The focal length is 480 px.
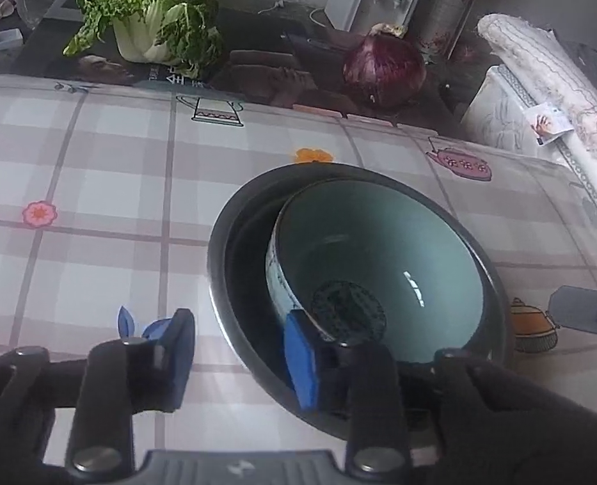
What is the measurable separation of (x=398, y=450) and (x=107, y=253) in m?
0.22

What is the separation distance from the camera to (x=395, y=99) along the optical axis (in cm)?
51.5

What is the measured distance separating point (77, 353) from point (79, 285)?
0.132ft

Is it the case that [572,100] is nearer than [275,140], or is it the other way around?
[275,140]

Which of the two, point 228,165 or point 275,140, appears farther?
point 275,140

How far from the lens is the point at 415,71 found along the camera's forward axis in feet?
1.65

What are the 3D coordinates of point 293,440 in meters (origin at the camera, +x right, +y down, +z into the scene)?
(0.000, 0.095, 0.215)

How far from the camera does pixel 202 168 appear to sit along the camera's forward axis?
0.32 metres

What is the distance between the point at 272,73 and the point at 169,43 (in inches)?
5.62

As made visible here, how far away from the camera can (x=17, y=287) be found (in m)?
0.22

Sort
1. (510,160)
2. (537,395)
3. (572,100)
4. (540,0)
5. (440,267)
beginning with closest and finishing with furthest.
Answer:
(537,395) → (440,267) → (510,160) → (572,100) → (540,0)

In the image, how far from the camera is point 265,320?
203 mm

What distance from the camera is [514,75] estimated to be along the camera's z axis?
68.6cm

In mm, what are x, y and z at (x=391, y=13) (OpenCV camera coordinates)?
(381, -874, 1680)

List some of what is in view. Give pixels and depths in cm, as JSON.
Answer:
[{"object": "red onion", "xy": [382, 69], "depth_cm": 49.6}, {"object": "steel bowl", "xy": [235, 246], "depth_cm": 22.2}, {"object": "cabbage", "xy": [144, 18], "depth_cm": 42.6}, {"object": "teal ceramic bowl", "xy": [382, 246], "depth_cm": 26.4}]

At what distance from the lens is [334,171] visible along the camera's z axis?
26.9 cm

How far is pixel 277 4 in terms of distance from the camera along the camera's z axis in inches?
68.91

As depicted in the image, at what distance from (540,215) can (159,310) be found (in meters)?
0.36
